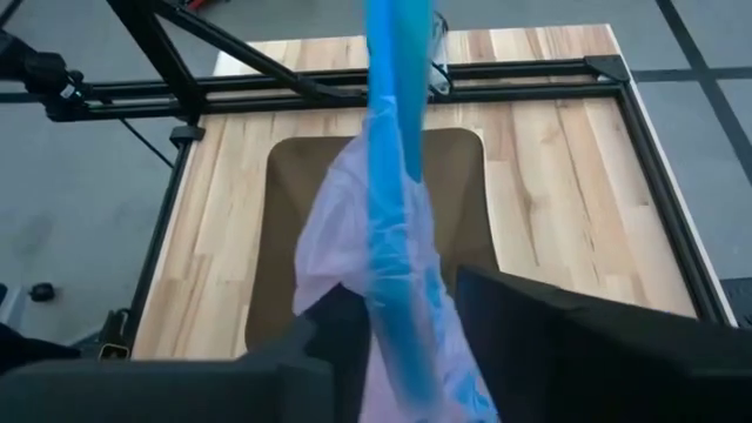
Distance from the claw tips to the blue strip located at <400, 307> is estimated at 0.019 metres.
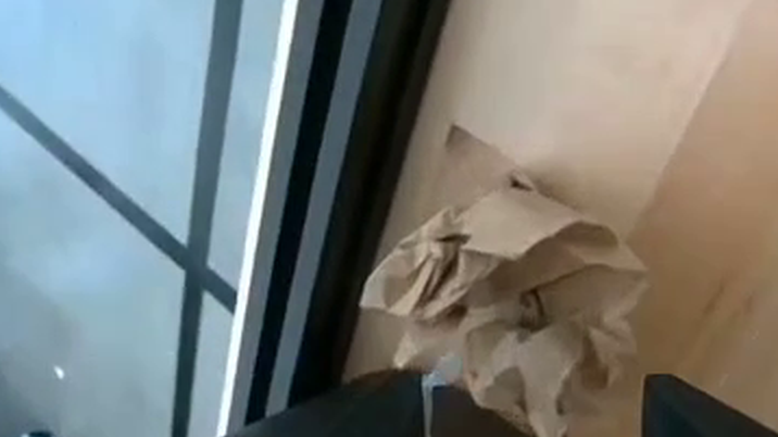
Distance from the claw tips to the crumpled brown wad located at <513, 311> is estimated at 0.021 metres.
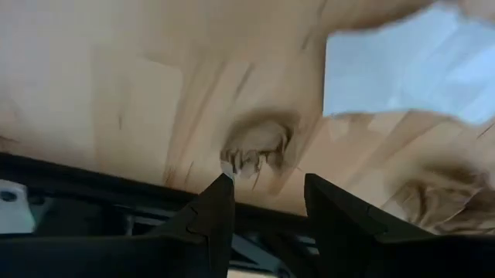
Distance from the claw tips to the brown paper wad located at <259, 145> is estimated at 0.053 metres.
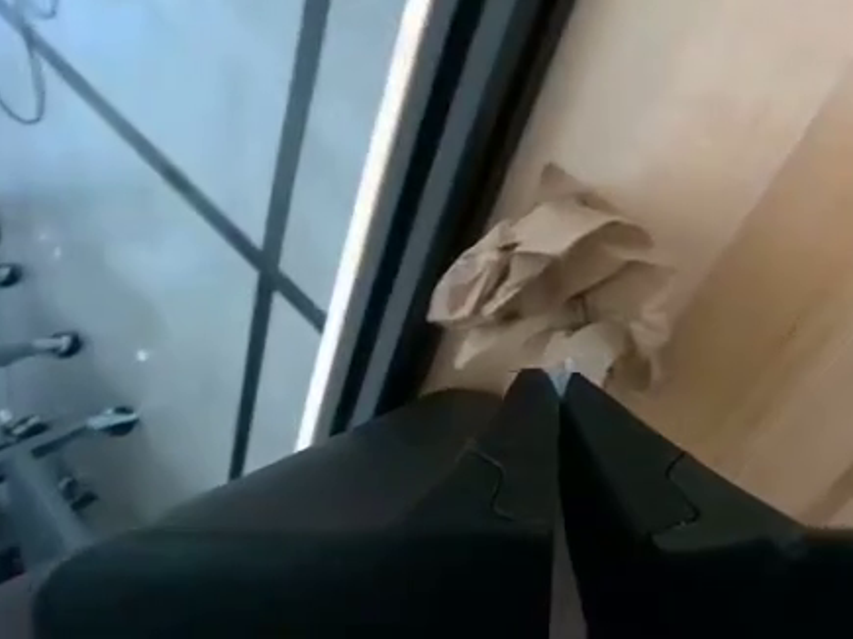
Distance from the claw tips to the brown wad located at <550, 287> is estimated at 0.029 metres.
